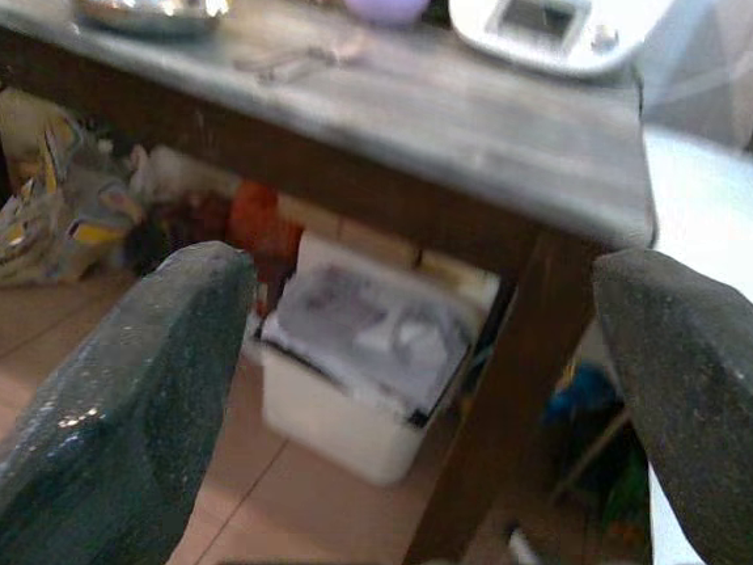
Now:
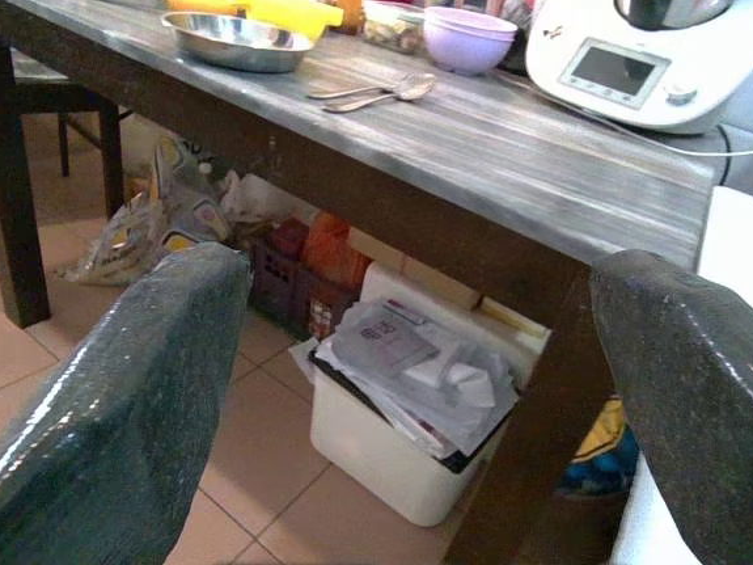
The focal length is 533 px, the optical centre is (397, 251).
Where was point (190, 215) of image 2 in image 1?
[95, 200]
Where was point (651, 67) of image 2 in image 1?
[572, 14]
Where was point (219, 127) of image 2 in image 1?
[133, 106]
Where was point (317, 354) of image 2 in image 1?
[264, 332]
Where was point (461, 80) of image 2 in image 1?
[383, 35]
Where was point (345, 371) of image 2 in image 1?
[295, 346]
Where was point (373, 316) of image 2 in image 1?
[315, 286]
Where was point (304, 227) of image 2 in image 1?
[226, 200]
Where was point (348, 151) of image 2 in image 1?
[295, 126]
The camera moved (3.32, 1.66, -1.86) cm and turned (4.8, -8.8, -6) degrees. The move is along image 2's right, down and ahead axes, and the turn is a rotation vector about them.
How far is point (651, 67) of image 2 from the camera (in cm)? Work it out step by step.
Match in image 1: (572, 14)
Lens distortion: small
With the camera's turn undone = (572, 14) rotated by (-4.8, 8.8, 6) degrees = (684, 76)
Parallax in x = 684 - 651 = 33 px
Pixels from centre = 684 - 397 = 287 px
Depth = (focal length * move right - pixels from centre * move ahead) / parallax = (533 * 3.32 - 287 * (-1.86)) / 33 = (1769.56 - (-533.82)) / 33 = 2303.38 / 33 = 69.8 cm
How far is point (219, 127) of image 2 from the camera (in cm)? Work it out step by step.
Match in image 1: (133, 106)
Lens distortion: small
With the camera's turn undone = (133, 106) rotated by (-4.8, 8.8, 6) degrees = (245, 139)
Parallax in x = 245 - 219 = 26 px
Pixels from centre = 245 - 397 = -152 px
Depth = (focal length * move right - pixels from centre * move ahead) / parallax = (533 * 3.32 - (-152) * (-1.86)) / 26 = (1769.56 - 282.72) / 26 = 1486.84 / 26 = 57.2 cm
